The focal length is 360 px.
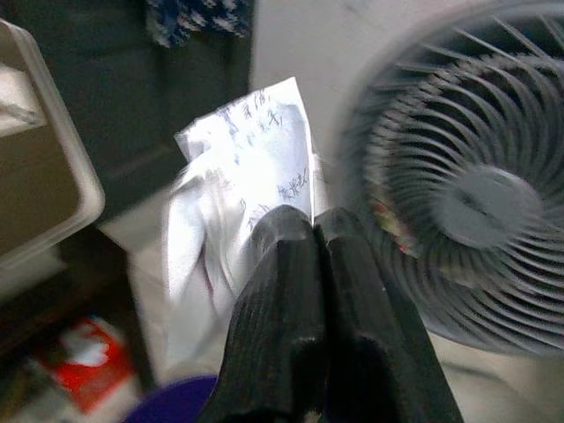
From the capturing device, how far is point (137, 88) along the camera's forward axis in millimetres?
977

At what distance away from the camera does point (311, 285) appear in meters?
0.06

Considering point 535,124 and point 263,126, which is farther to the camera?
point 535,124

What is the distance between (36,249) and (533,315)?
1.495 ft

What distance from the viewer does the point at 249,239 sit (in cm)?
11.1

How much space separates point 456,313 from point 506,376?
81.8cm

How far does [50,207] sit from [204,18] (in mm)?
839

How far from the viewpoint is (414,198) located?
28.8cm

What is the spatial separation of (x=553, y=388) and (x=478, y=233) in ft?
3.10

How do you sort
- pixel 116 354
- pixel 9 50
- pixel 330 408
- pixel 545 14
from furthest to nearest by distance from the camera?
pixel 116 354, pixel 9 50, pixel 545 14, pixel 330 408

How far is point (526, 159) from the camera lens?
0.766ft

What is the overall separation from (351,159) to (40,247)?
1.086 ft

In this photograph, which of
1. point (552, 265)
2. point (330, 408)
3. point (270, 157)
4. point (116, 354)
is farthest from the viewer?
point (116, 354)

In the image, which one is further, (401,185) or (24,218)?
(24,218)

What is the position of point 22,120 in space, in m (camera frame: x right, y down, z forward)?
(-0.241, -0.081, 0.329)

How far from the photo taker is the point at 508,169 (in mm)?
240

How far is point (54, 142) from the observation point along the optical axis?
0.36 metres

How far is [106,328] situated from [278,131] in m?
0.79

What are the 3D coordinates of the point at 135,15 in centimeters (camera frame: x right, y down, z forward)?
(-36.9, -48.4, 89.0)

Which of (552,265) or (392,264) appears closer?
(552,265)

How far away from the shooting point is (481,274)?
0.894ft

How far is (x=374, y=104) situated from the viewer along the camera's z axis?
27.6 cm

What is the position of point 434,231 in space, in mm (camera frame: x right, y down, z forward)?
(124, 20, 286)
